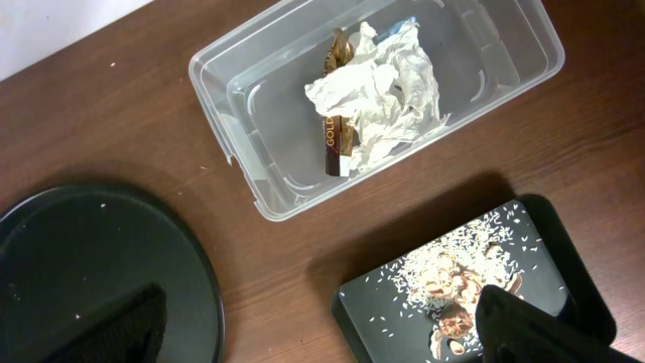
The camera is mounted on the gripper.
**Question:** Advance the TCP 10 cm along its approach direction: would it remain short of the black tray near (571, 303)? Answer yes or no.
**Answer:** Yes

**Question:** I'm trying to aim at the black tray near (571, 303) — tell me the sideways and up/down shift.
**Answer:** Right by 29.6 cm, then down by 21.9 cm

